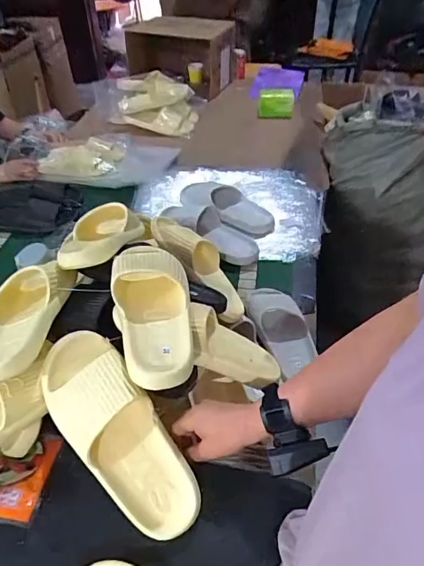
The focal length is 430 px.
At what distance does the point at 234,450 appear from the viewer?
0.520m

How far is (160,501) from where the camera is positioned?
0.509 metres

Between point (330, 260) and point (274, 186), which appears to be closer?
point (274, 186)

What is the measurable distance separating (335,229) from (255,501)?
3.055 ft

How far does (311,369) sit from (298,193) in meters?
0.833

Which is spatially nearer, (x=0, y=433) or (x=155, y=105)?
(x=0, y=433)

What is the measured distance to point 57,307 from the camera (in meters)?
0.594

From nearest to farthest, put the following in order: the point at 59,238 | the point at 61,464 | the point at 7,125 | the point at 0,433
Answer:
the point at 0,433 → the point at 61,464 → the point at 59,238 → the point at 7,125

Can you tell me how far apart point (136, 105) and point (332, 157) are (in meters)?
0.737

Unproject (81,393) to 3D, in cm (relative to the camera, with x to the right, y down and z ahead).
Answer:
(-15.9, 13.4, 51.6)

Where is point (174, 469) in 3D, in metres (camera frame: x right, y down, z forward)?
(-0.047, 0.230, 0.524)

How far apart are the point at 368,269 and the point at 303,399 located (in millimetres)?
1003

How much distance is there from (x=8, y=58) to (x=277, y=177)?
62.30 inches

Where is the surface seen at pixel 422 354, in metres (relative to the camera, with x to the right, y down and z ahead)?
(0.119, 0.040, 0.241)

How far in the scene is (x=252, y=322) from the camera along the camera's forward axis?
2.720 ft

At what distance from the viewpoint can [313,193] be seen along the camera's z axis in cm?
123.1

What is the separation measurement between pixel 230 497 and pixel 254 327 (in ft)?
1.154

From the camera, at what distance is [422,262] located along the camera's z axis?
1.373 metres

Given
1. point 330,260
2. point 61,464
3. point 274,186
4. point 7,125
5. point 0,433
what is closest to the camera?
point 0,433

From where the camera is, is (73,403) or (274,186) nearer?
(73,403)

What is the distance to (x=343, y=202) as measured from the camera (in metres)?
1.245

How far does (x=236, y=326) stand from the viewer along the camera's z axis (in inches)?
31.72

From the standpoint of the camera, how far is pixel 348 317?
1.460 metres
